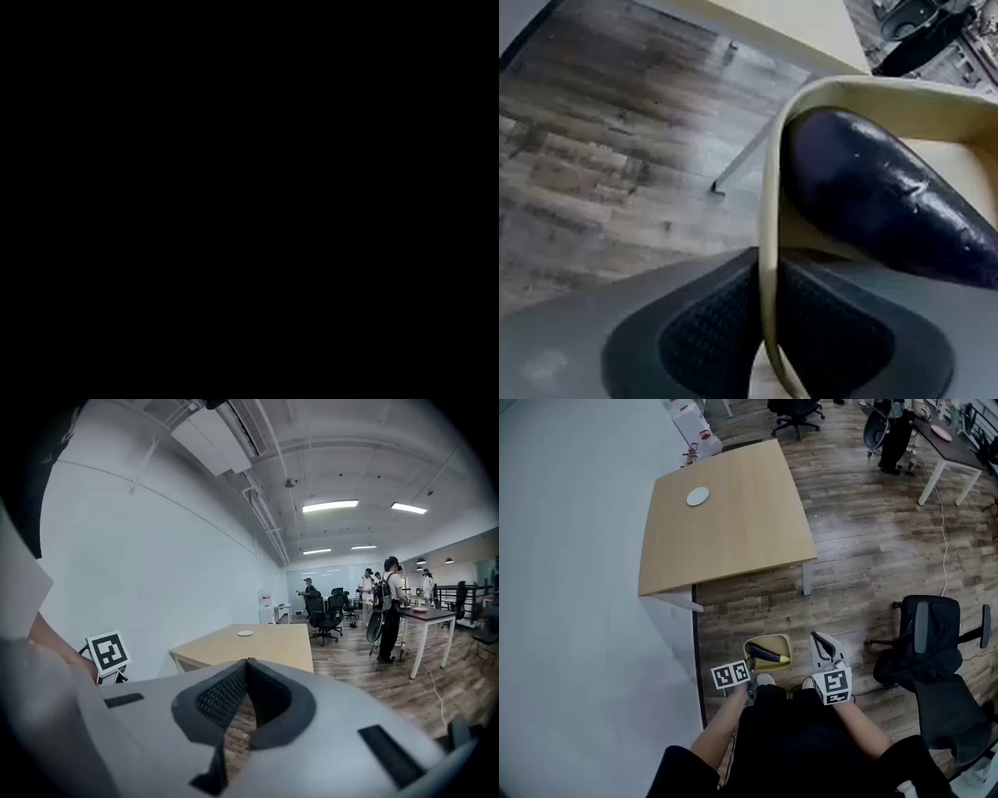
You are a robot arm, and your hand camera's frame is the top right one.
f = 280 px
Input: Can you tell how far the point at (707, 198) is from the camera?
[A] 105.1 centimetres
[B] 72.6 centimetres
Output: A
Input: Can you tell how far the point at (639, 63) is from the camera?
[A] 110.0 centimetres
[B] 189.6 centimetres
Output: A
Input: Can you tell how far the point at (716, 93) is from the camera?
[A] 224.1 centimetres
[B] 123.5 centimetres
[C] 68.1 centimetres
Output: B
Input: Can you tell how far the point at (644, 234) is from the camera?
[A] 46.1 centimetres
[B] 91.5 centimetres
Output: B
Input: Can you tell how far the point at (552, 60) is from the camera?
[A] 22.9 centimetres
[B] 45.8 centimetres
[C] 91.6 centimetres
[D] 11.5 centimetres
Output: C
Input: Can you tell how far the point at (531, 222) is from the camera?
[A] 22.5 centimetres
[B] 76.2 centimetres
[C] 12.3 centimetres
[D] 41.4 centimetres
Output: B
